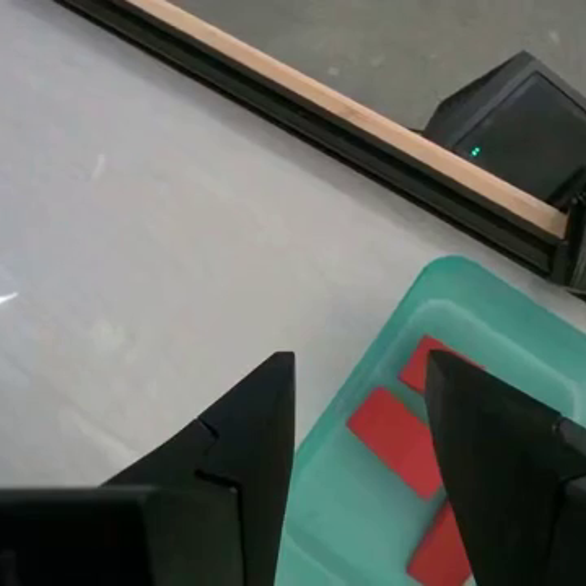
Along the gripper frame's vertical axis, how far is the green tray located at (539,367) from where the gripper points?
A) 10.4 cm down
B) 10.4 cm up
A

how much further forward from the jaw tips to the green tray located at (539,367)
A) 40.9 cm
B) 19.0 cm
B

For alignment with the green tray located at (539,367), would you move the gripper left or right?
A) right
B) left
A

